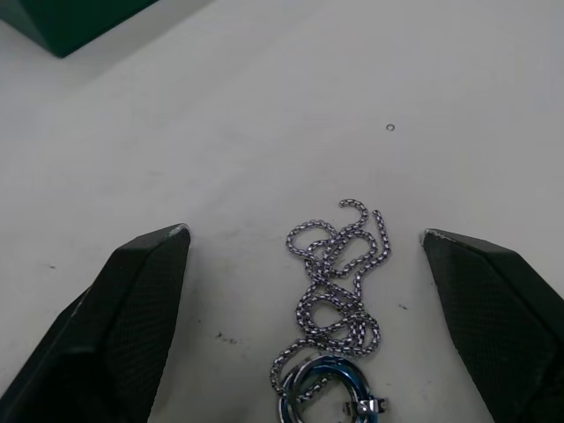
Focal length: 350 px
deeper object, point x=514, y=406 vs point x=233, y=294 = Point x=233, y=294
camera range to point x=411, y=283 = 10.0 cm
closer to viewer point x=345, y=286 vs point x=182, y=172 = Point x=345, y=286
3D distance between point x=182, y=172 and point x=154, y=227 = 2.3 cm
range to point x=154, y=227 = 11.1 cm
